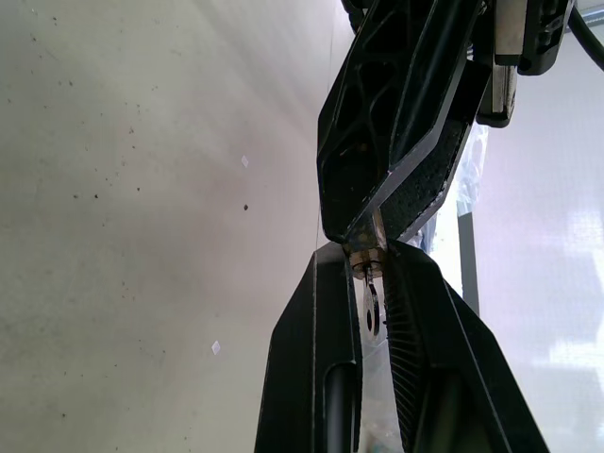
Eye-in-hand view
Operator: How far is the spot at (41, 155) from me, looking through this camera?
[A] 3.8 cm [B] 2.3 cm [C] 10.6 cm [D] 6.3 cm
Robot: C
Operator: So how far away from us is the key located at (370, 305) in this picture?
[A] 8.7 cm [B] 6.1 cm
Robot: A
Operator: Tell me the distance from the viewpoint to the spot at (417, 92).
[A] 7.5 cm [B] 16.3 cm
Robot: A
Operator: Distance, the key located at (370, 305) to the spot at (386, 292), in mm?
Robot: 6 mm
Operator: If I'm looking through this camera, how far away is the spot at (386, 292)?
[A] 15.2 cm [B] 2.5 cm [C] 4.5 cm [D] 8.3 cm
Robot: D
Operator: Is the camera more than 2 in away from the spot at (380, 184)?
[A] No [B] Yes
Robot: B
